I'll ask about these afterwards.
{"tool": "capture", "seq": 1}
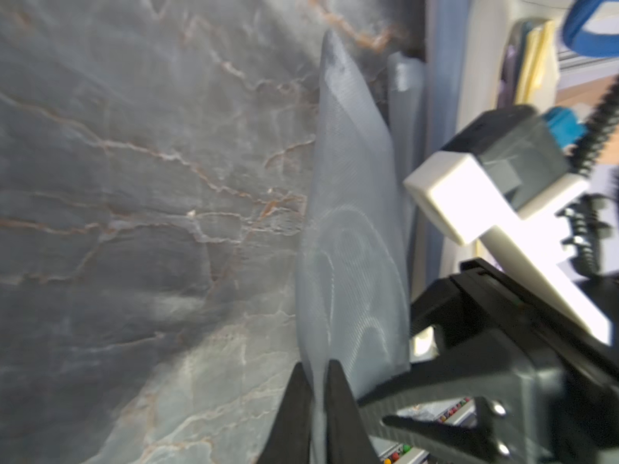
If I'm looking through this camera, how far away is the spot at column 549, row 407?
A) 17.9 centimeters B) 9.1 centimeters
B
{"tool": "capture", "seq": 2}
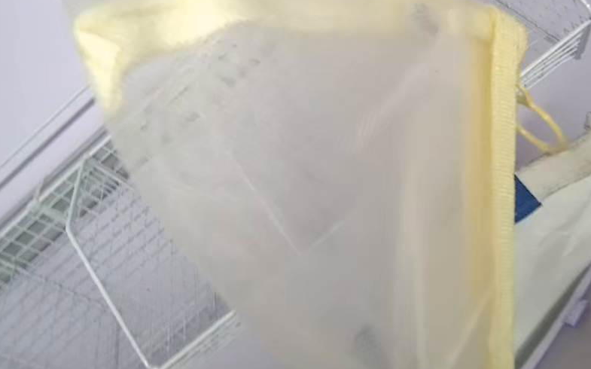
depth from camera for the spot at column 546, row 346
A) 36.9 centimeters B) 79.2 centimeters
A
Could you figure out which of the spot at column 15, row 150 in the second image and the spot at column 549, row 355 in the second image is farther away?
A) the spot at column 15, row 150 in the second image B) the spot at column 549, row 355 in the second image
A
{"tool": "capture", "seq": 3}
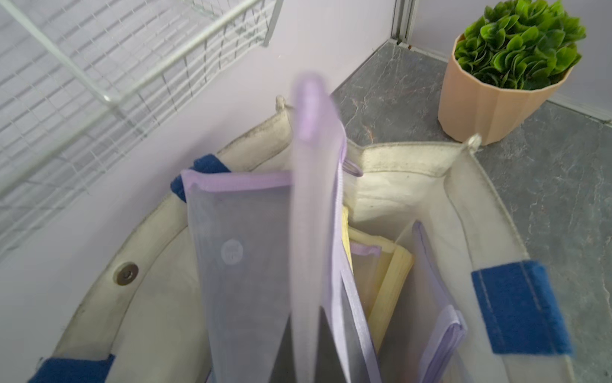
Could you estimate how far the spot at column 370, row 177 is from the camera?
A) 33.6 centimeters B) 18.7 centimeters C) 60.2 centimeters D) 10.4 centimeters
B
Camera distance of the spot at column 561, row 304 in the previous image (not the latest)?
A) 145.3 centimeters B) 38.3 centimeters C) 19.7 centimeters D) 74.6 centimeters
B
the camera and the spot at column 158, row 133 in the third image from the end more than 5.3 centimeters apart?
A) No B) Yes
B
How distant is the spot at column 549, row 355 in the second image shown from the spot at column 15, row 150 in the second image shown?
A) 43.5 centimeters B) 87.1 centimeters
A
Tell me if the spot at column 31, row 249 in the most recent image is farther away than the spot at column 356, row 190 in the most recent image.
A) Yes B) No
A
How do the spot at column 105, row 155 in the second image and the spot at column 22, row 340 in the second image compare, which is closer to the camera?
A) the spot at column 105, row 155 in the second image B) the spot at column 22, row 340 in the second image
A
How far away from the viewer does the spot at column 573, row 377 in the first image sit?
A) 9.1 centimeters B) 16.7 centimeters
A
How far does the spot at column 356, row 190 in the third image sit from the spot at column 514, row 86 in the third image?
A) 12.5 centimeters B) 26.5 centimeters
B
